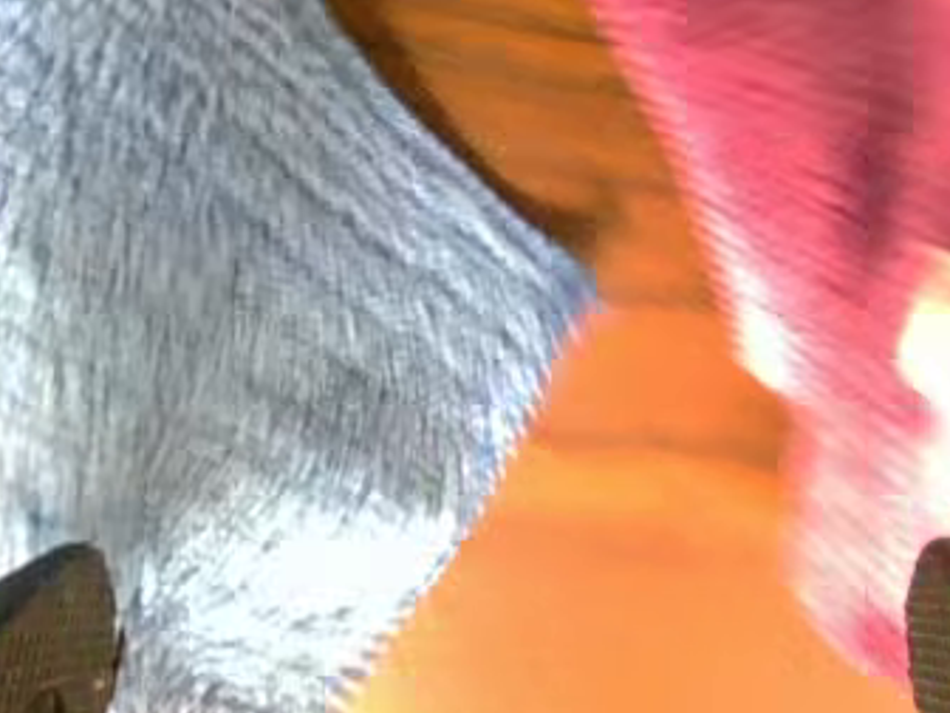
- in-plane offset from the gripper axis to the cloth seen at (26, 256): Left 0.064m, up 0.022m.
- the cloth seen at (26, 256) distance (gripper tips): 0.080m.
